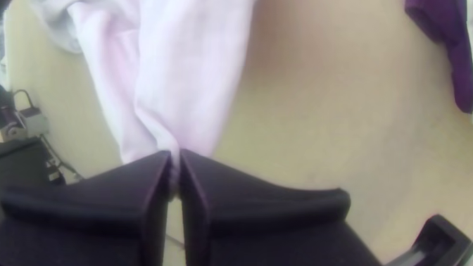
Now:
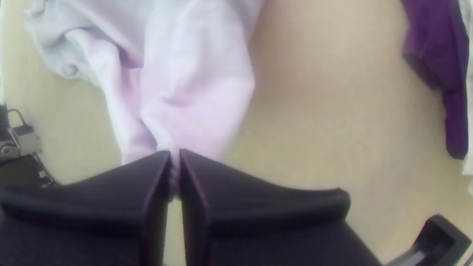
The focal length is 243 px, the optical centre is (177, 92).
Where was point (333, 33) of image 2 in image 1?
out of view
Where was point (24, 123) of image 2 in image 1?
[31, 105]
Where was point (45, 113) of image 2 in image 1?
[52, 92]
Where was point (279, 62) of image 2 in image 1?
[287, 20]
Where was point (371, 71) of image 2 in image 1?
[377, 27]
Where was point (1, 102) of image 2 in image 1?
[6, 88]
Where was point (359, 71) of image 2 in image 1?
[365, 26]
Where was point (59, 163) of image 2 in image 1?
[67, 143]
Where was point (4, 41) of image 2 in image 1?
[9, 26]
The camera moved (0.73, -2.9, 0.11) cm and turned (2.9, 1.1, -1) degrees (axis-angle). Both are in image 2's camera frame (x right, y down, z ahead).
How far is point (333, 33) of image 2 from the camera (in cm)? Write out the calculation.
Match in image 1: out of view, so can't triangulate
Depth by eye ≈ 17.5 cm
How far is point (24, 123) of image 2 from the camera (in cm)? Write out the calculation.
Match in image 1: (31, 105)
Lens distortion: too large to triangulate
Depth by eye ≈ 59.5 cm
